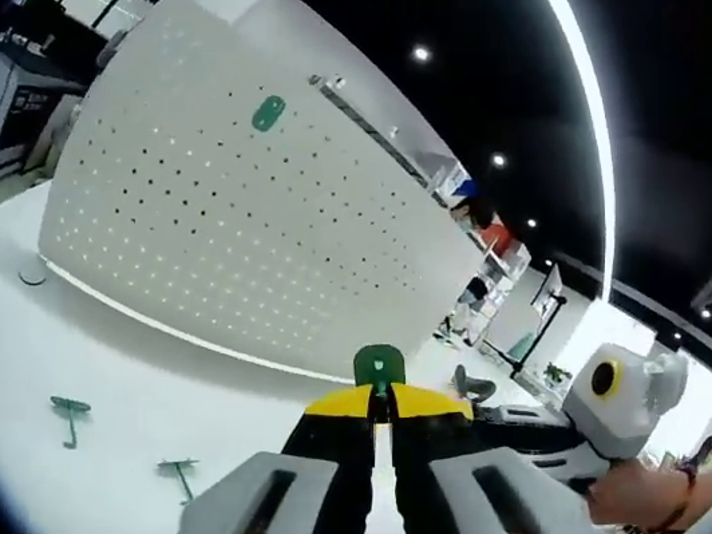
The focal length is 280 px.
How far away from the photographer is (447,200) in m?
2.989

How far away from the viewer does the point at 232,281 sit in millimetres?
345

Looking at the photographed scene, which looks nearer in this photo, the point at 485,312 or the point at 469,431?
the point at 469,431

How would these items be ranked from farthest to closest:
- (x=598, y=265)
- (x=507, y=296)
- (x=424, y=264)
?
(x=507, y=296), (x=598, y=265), (x=424, y=264)

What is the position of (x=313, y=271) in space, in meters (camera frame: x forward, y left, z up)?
(0.393, 0.059, -0.006)

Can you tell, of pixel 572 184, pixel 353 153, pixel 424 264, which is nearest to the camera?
pixel 353 153

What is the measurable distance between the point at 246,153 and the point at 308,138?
0.075 metres

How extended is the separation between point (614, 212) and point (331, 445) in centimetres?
312.6

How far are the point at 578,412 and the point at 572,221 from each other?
4224 millimetres

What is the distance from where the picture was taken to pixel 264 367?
0.419 m

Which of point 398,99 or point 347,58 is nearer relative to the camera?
point 347,58

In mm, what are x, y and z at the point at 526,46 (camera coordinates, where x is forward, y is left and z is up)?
(1386, -1298, 1712)

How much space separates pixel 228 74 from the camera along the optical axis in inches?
9.18

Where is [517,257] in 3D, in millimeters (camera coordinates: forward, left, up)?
(4412, -2831, 140)

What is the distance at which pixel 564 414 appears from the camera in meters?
0.150

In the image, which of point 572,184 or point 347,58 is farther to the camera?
point 572,184

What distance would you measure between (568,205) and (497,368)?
8.637ft

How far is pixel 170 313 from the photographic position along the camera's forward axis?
1.049 ft

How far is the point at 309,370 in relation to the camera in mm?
475

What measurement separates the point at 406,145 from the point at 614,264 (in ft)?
11.645

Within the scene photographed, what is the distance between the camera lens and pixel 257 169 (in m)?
0.300

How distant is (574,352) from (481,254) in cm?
529.2

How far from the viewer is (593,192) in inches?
91.38
